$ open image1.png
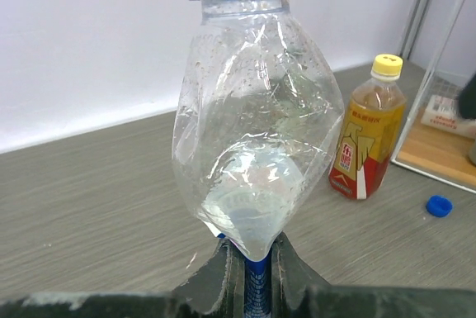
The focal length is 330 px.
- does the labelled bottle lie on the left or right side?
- right
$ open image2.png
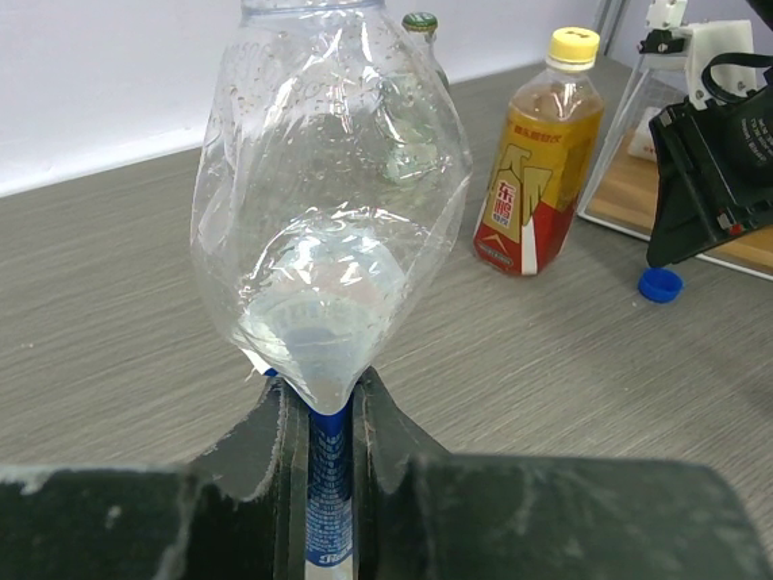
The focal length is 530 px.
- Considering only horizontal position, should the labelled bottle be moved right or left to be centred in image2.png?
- left
